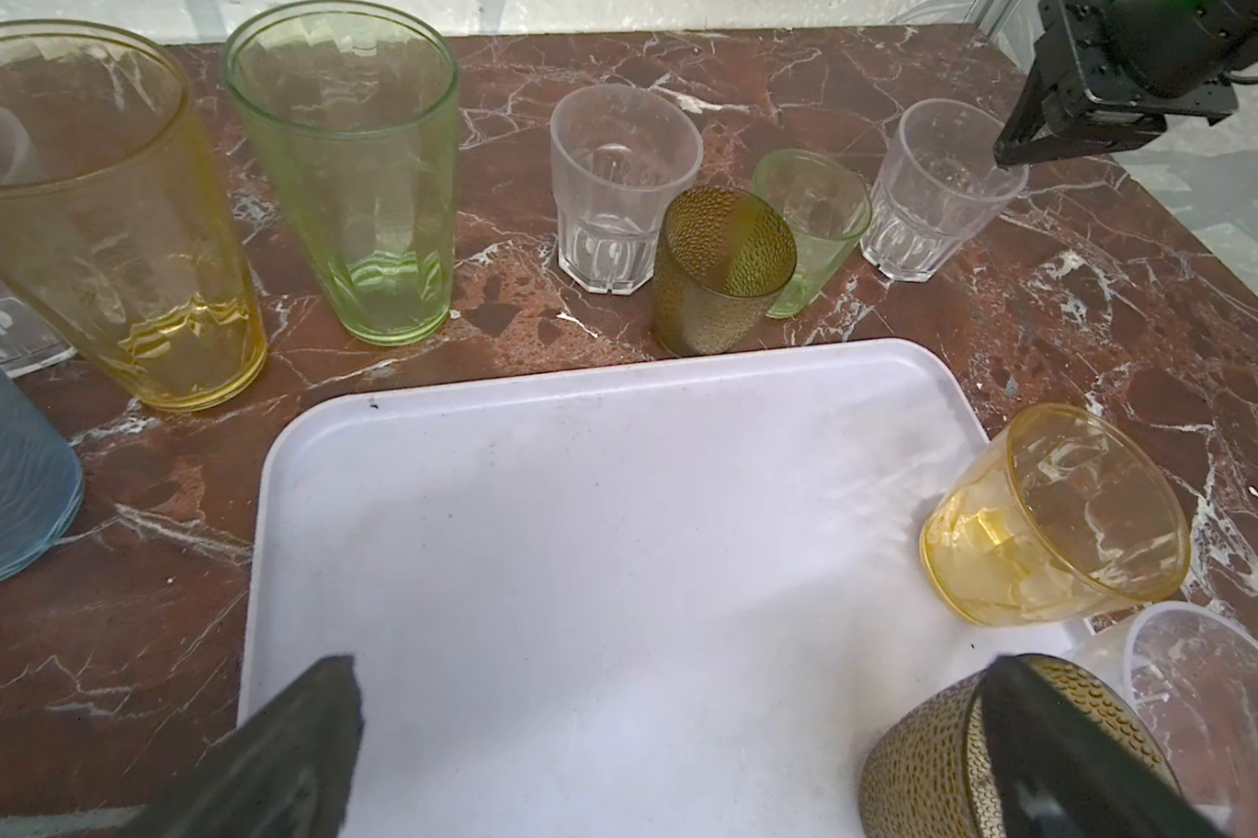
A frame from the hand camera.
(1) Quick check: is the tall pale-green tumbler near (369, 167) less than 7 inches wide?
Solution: yes
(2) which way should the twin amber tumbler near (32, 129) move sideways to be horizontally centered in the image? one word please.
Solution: right
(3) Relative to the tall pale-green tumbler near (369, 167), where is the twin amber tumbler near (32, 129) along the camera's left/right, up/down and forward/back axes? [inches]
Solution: left: 4.8 inches; up: 0.5 inches; back: 0.3 inches
